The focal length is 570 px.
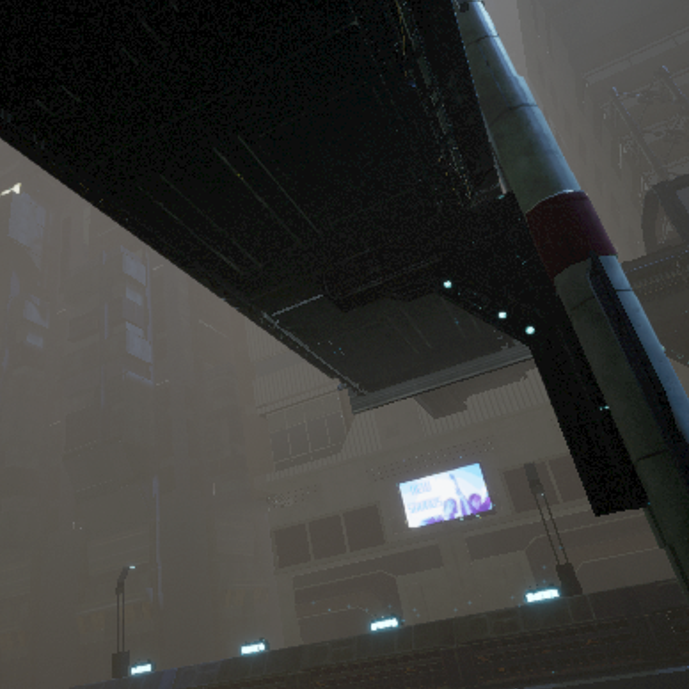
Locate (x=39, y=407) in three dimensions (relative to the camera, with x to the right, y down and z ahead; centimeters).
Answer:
(-2835, 575, 5111)

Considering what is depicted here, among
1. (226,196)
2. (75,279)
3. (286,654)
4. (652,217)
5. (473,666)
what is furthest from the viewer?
(75,279)

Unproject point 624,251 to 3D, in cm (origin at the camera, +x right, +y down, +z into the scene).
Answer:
(2097, -718, 4428)

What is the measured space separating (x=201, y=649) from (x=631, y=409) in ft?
132

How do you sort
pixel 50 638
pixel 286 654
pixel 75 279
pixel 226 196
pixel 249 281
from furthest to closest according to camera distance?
pixel 75 279
pixel 50 638
pixel 286 654
pixel 249 281
pixel 226 196

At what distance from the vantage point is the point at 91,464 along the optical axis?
43330mm

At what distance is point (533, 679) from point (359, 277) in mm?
15572

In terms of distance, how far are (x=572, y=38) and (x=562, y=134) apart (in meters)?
12.1

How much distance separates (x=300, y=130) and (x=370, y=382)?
369 inches

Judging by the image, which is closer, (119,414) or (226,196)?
(226,196)

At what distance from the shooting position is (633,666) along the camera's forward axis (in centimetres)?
1781

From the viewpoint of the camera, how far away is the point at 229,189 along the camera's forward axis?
7.94 m

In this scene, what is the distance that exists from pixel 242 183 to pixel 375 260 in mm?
2871

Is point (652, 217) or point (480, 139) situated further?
point (652, 217)

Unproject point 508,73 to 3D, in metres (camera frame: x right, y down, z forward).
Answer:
(2.62, -4.39, 9.22)

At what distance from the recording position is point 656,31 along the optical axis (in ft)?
123

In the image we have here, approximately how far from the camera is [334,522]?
3815 centimetres

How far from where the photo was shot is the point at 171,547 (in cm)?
4173

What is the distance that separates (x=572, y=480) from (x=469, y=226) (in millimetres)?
28486

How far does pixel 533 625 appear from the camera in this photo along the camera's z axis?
19.3m

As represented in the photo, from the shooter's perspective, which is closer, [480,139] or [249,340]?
[480,139]

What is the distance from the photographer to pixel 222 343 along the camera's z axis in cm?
5514

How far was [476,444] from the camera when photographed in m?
39.2
